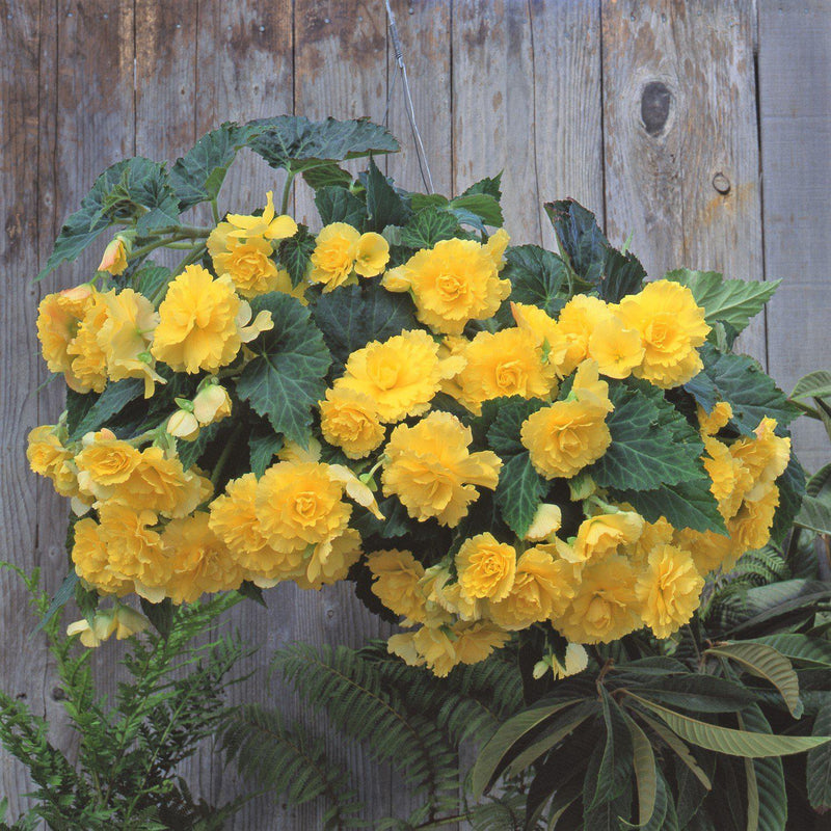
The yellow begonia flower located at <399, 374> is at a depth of 907 millimetres.
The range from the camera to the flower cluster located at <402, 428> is 868 millimetres.
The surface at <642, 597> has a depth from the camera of 899 millimetres.
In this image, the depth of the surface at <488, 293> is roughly 949 millimetres.
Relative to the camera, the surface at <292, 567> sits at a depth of 899 millimetres.
